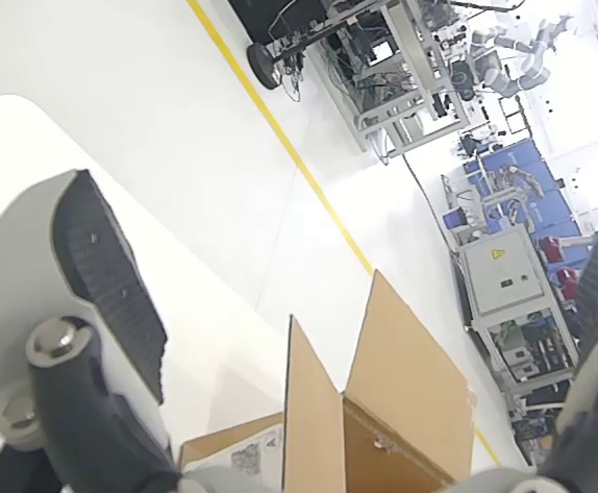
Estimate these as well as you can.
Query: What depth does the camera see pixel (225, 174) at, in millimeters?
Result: 1975
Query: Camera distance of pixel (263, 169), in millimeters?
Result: 2287
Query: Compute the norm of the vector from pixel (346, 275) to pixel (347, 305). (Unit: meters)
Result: 0.193
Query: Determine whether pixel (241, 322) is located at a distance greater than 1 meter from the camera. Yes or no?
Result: No
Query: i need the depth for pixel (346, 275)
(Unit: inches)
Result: 107.3
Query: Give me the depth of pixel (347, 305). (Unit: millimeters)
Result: 2600
